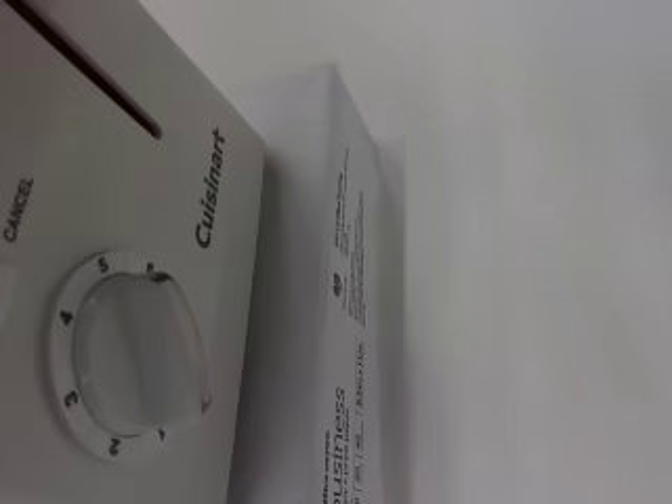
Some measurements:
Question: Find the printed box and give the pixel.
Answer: (347, 347)

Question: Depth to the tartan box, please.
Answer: I don't see any tartan box in this image.

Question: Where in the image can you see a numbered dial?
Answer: (131, 355)

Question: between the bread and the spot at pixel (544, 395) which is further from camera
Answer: I can't see the bread here.

